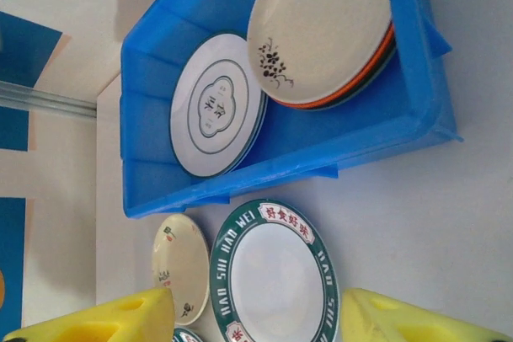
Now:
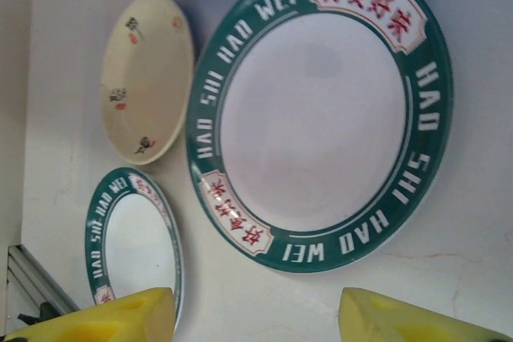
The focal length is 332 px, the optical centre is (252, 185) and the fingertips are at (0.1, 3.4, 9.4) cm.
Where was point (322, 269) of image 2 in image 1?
out of view
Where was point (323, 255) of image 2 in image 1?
out of view
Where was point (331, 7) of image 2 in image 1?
[272, 220]
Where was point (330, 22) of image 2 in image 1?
[274, 227]
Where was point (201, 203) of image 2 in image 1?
out of view
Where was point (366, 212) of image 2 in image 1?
[318, 336]
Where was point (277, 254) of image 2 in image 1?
out of view
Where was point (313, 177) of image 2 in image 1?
[288, 317]
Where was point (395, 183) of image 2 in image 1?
[326, 315]
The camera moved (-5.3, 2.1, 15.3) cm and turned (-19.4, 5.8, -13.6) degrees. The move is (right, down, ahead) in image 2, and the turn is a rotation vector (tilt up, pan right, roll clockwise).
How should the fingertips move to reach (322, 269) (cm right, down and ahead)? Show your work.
Match in image 1: out of view, so can't triangulate
Estimated depth ≈ 18.1 cm
Right of the camera = (x - centre x) * depth / focal length = (322 - 252) * 18.1 / 332 = 3.8 cm
Down from the camera = (y - centre y) * depth / focal length = (269 - 185) * 18.1 / 332 = 4.6 cm
Offset = (right, down, depth) - fingertips = (3.8, 4.6, 18.1) - (0.1, 3.4, 9.4) = (3.7, 1.2, 8.7) cm
Between the fingers? no
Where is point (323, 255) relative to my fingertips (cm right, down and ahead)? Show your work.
Match in image 1: out of view, so can't triangulate
Estimated depth ≈ 18.4 cm
Right of the camera = (x - centre x) * depth / focal length = (323 - 252) * 18.4 / 332 = 3.9 cm
Down from the camera = (y - centre y) * depth / focal length = (255 - 185) * 18.4 / 332 = 3.9 cm
Offset = (right, down, depth) - fingertips = (3.9, 3.9, 18.4) - (0.1, 3.4, 9.4) = (3.8, 0.5, 9.0) cm
Between the fingers? no
